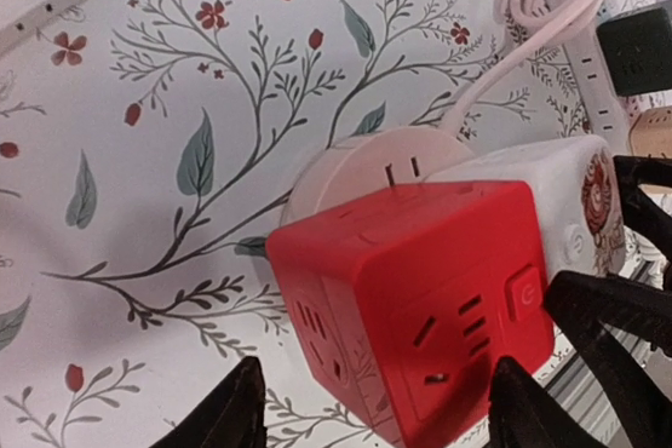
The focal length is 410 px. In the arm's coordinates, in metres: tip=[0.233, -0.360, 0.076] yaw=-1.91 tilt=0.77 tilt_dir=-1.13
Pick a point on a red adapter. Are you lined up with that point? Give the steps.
Red adapter: at (412, 285)
Going straight down, the gripper lands at: (378, 381)
Gap right in the picture ≈ 0.000 m
Gap up in the picture ≈ 0.028 m
Picture right, in the arm's axes = (cos(yaw), sin(yaw)) = (cos(-1.91), sin(-1.91)) = (-0.333, -0.943)
Picture up, in the arm's axes = (-sin(yaw), cos(yaw)) = (0.943, -0.333)
Move = gap right × picture right + gap up × picture up = 0.000 × (-0.333, -0.943) + 0.028 × (0.943, -0.333) = (0.026, -0.009) m
Goal = tip + move = (0.233, -0.360) + (0.026, -0.009) = (0.259, -0.369) m
Length of the move = √(0.026² + (-0.009)²) = 0.028 m
Lined up (within 0.02 m)? 0.028 ≥ 0.02, so no
